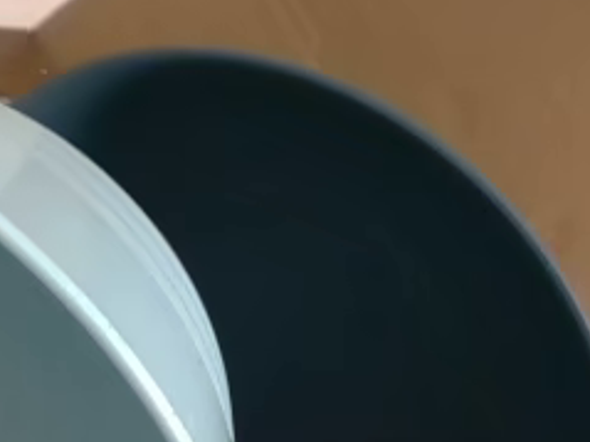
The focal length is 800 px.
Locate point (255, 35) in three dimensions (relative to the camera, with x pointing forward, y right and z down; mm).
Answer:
(572, -29, -131)

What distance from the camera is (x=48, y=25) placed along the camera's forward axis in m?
0.606

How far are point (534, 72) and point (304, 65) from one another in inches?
5.95

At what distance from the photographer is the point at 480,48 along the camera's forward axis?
1.763ft

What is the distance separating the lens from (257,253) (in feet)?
0.769

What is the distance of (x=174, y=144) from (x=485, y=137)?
0.363m

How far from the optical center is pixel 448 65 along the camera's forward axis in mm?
544

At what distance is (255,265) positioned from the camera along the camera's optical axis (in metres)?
0.236

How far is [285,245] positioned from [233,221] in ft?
0.054

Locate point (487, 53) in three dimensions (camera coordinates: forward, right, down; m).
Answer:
(0.537, 0.123, -0.109)

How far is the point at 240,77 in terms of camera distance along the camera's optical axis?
0.664ft

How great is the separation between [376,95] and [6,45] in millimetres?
267

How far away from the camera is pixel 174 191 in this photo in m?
0.230

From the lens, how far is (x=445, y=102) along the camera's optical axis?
549 millimetres

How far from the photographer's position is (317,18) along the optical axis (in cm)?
56.0

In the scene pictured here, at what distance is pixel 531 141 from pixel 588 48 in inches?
2.61

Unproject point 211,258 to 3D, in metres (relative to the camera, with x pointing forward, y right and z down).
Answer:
(0.237, -0.025, 0.011)
